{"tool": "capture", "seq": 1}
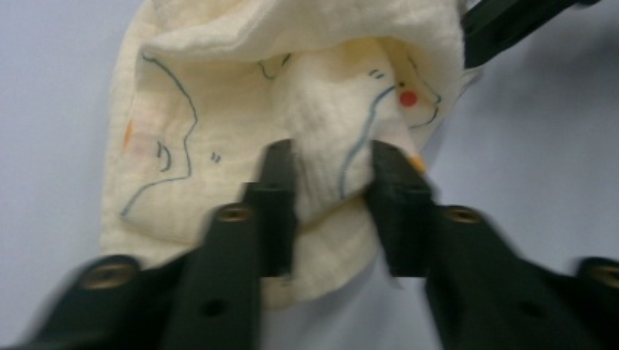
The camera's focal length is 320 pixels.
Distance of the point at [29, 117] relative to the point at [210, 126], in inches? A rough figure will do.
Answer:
3 inches
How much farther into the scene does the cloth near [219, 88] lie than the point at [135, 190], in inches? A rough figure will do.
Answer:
1 inch
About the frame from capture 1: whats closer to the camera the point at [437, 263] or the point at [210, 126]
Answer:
the point at [437, 263]
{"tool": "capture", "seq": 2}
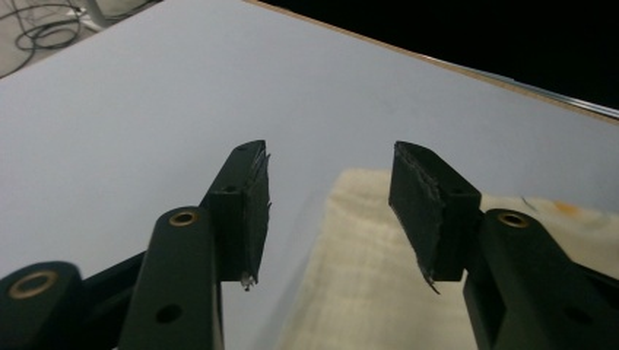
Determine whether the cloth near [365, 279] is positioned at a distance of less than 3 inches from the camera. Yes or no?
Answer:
no
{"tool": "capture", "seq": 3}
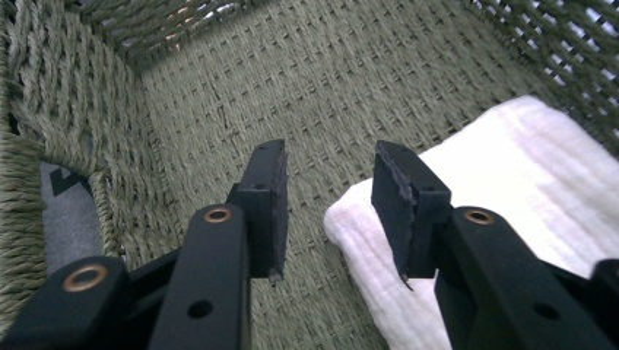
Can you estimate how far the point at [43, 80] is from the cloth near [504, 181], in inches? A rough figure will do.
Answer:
9 inches
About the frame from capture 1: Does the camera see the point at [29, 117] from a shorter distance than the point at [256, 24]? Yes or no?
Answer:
no
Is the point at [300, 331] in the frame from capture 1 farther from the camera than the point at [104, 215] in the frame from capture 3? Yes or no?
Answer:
no
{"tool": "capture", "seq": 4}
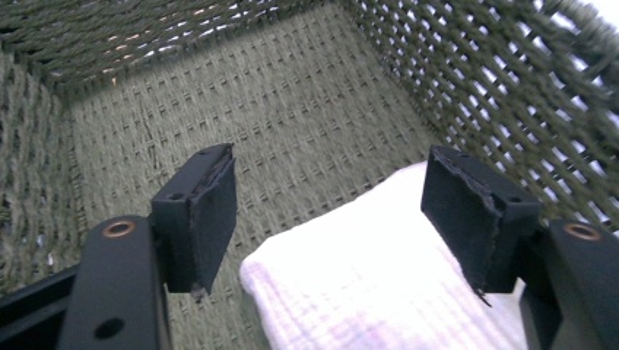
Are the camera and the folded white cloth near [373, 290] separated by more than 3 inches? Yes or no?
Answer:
yes
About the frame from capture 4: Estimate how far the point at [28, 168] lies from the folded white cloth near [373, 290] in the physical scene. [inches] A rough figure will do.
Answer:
8 inches
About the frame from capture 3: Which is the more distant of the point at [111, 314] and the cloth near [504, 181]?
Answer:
the cloth near [504, 181]
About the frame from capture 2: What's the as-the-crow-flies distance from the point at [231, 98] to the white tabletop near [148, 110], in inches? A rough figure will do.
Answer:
2 inches
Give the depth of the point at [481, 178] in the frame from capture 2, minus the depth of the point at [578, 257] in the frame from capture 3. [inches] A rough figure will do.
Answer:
2 inches
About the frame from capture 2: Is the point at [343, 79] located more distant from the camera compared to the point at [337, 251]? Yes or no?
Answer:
yes
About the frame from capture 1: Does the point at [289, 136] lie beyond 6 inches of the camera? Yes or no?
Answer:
no
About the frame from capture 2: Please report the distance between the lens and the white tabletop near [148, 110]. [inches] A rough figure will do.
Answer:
9 inches
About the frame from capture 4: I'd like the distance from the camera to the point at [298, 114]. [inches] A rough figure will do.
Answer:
9 inches
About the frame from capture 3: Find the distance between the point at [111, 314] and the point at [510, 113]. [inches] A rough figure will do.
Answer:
7 inches
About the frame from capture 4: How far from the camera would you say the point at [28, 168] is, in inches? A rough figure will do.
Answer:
7 inches
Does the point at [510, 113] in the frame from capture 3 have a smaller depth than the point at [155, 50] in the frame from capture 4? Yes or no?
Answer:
yes
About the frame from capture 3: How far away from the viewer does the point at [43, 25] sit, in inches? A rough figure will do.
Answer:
7 inches
